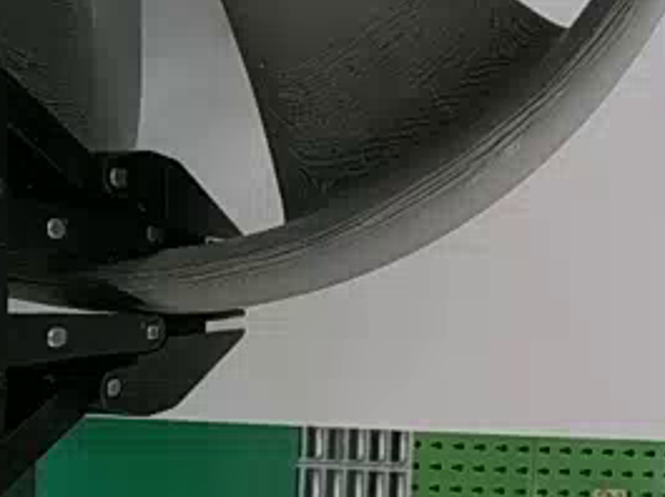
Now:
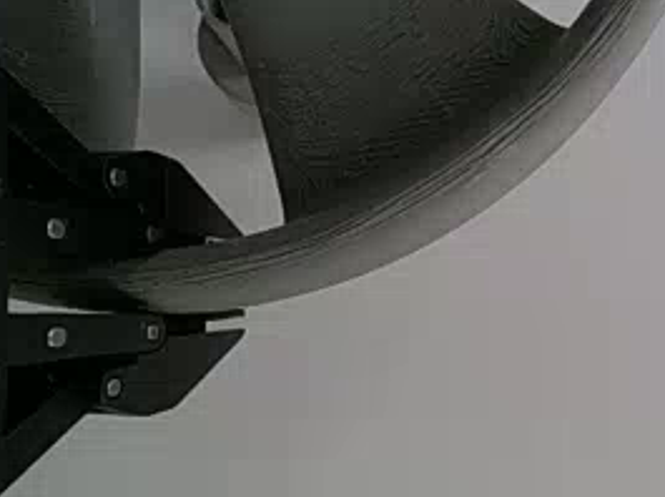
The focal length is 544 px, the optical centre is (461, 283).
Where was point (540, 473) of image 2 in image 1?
[558, 330]
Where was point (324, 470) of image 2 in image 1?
[359, 331]
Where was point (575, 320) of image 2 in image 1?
[589, 188]
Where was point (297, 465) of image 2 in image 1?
[334, 326]
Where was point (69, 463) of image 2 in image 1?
hidden
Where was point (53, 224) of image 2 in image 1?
on the gripper
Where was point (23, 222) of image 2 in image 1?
on the gripper
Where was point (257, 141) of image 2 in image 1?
hidden
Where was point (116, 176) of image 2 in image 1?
on the gripper
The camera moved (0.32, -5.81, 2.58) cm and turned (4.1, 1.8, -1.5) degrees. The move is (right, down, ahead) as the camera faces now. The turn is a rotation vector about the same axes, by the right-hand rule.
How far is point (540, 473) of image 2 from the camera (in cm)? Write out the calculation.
Same point in image 1: (558, 330)
Lens distortion: small
Without the rotation = (558, 330) rotated by (-4.1, -1.8, 1.5) degrees = (539, 372)
Parallax in y = 372 - 473 = -101 px
Pixels from centre = 372 - 283 = 89 px
Depth = (focal length · move down - pixels from centre · move ahead) / parallax = (544 · (-5.81) - 89 · 2.58) / (-101) = (-3160.64 - 229.62) / (-101) = -3390.26 / (-101) = 33.6 cm
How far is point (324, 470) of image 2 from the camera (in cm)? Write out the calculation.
Same point in image 1: (359, 331)
Lens distortion: small
Without the rotation = (359, 331) rotated by (-4.1, -1.8, 1.5) degrees = (338, 368)
Parallax in y = 368 - 470 = -102 px
Pixels from centre = 368 - 283 = 85 px
Depth = (focal length · move down - pixels from centre · move ahead) / parallax = (544 · (-5.81) - 85 · 2.58) / (-102) = (-3160.64 - 219.3) / (-102) = -3379.94 / (-102) = 33.1 cm
